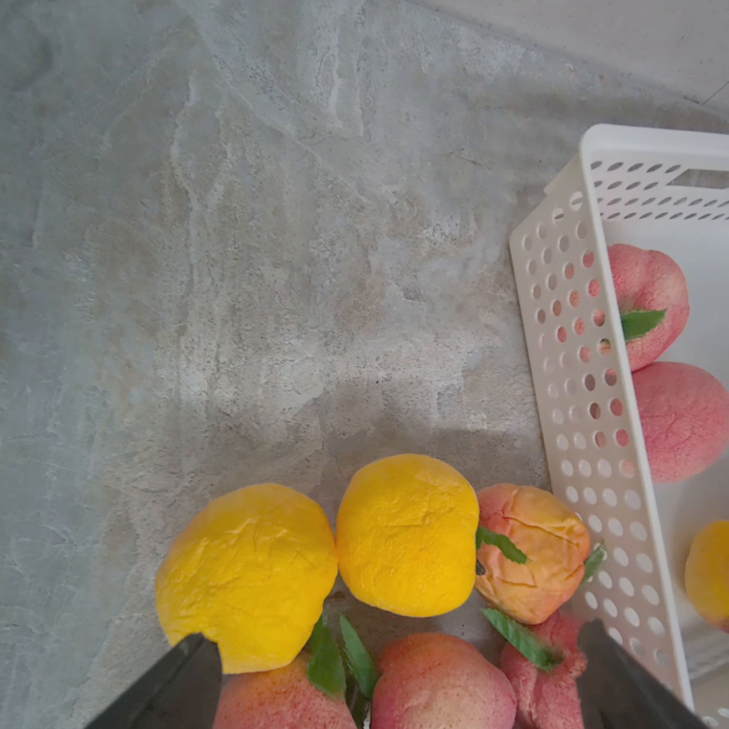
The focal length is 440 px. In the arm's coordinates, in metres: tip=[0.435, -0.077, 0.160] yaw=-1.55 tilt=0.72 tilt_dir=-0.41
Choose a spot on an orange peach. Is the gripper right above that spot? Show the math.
Orange peach: pixel (531, 554)
Going straight down, the gripper lands at: (330, 571)
Offset right in the picture ≈ 0.099 m
Offset up in the picture ≈ -0.001 m
Picture right, in the arm's axes = (cos(yaw), sin(yaw)) = (cos(-1.55), sin(-1.55)) = (0.021, -1.000)
Picture up, in the arm's axes = (-sin(yaw), cos(yaw)) = (1.000, 0.021)
Move = offset right · picture right + offset up · picture up = 0.099 · (0.021, -1.000) + (-0.001) · (1.000, 0.021) = (0.001, -0.099) m
Target = tip + move = (0.435, -0.077) + (0.001, -0.099) = (0.436, -0.176) m
Distance to move = √(0.001² + (-0.099)²) = 0.099 m
Lined up (within 0.02 m)? 0.099 ≥ 0.02, so no
